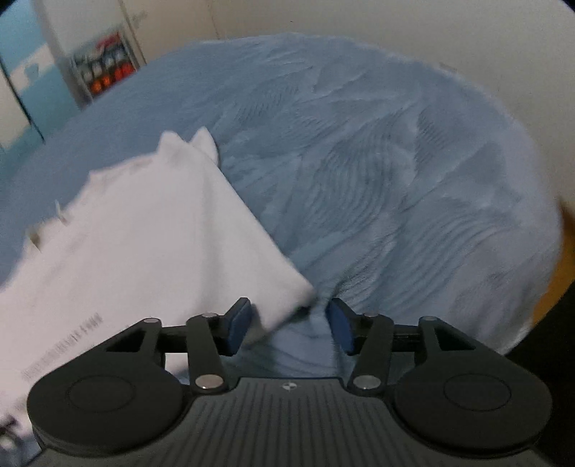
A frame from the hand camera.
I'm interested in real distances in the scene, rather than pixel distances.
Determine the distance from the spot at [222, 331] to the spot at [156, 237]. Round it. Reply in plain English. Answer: About 14 centimetres, straight-line.
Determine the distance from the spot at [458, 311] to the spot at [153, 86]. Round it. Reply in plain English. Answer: About 74 centimetres, straight-line.
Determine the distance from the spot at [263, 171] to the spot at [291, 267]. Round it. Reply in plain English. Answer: About 10 centimetres, straight-line.
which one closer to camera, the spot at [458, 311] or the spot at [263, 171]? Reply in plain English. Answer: The spot at [458, 311].
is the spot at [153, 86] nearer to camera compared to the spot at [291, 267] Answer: nope
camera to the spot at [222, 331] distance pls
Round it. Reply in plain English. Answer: 9 centimetres.
